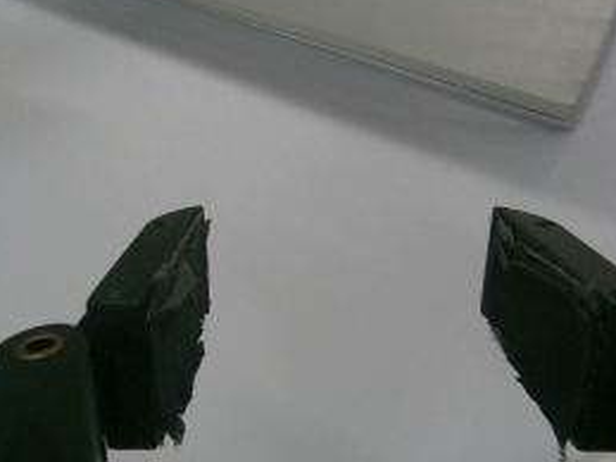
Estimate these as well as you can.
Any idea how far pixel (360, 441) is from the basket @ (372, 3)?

24.7 cm

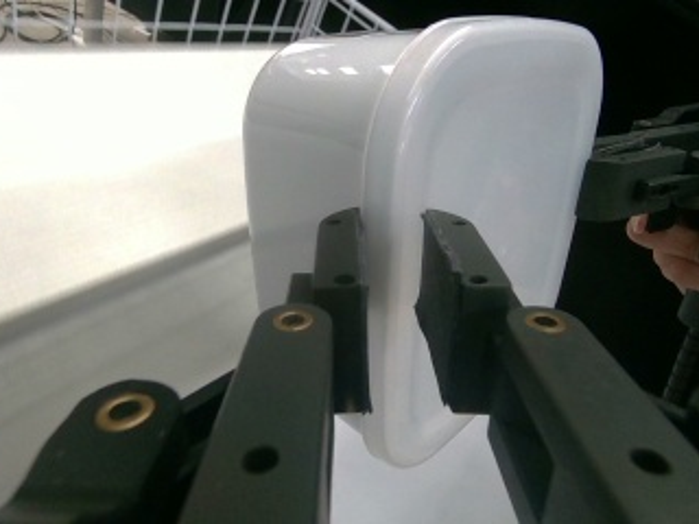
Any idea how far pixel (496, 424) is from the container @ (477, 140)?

9.4 cm

